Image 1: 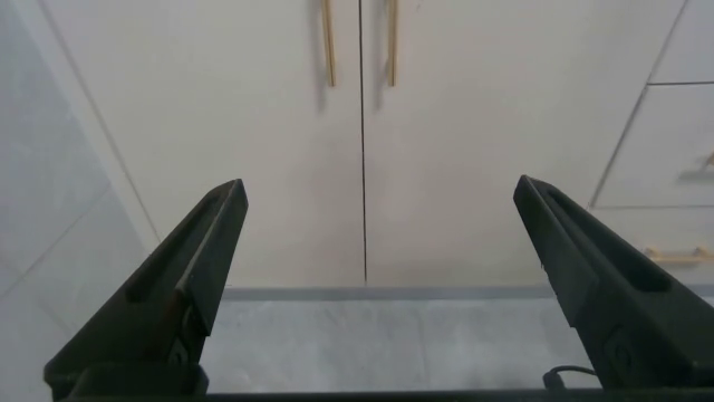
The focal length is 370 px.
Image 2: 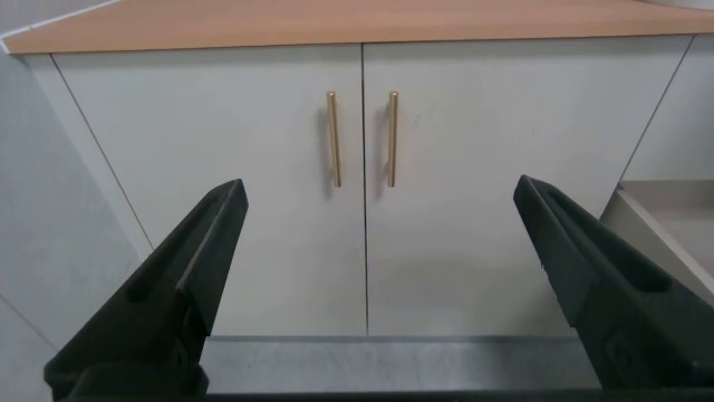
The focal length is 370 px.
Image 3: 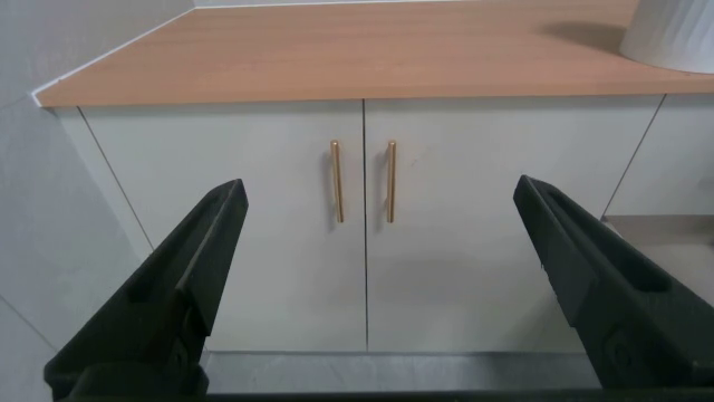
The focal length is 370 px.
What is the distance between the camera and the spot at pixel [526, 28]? 0.693 meters
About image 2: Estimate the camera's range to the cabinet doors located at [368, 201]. 0.591 meters
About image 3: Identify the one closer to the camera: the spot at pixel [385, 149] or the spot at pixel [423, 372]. the spot at pixel [385, 149]
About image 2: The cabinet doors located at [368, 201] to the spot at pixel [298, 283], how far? 0.245 meters
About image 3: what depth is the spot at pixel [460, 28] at 0.697 meters
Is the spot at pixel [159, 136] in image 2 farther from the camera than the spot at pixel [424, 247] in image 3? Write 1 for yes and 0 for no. 0
